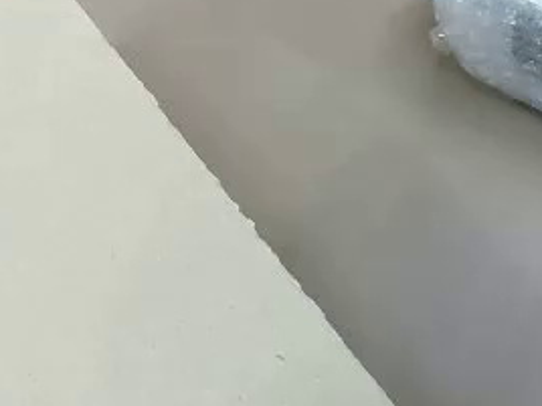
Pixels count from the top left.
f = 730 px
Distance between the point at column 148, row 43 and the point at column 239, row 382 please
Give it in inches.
7.7
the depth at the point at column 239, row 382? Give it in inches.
5.5
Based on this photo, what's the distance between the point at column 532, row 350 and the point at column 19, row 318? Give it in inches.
6.4
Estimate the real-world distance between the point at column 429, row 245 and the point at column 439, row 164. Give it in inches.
1.2
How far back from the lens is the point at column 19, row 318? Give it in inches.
6.3
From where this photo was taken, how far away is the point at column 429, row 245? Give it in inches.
9.7
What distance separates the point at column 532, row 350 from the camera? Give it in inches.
9.0
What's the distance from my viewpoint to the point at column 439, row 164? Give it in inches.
10.0
